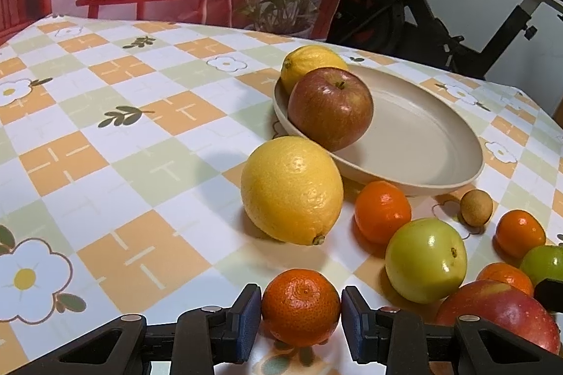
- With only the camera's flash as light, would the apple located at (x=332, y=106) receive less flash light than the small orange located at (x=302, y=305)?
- Yes
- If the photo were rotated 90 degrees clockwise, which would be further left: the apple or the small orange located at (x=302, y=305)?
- The small orange
